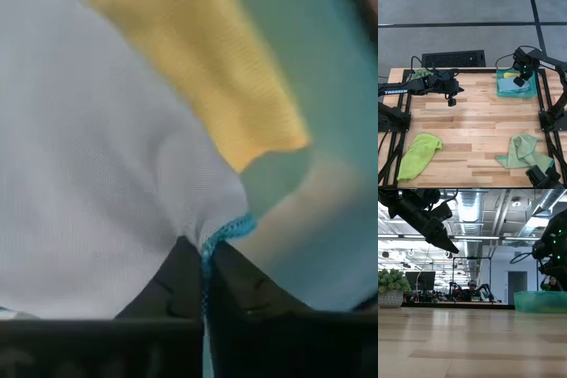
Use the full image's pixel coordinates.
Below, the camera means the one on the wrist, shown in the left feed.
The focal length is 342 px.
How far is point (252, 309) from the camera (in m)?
0.062
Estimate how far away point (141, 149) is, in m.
0.138
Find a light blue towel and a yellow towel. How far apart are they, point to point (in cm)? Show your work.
Light blue towel: at (13, 158), depth ≈ 13.9 cm
Yellow towel: at (214, 64), depth ≈ 13.8 cm
Gap in the image plane ≈ 9.1 cm
Depth gap = 13.9 - 13.8 = 0.1 cm
Total distance = √(gap in the image plane² + depth gap²) = √(9.1² + 0.1²) = 9.1 cm
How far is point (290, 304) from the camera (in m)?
0.063
